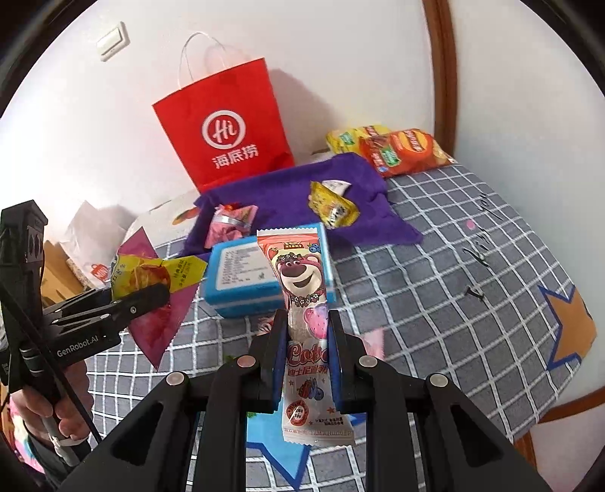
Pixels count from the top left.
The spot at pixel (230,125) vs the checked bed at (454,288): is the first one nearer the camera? no
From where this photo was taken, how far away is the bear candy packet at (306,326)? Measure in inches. roughly 4.4 in
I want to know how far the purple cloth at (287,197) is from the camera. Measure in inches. roughly 17.3 in
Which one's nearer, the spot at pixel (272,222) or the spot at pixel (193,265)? the spot at pixel (193,265)
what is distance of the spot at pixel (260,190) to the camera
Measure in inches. roughly 18.3 in
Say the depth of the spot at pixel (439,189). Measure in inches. roughly 15.0 in
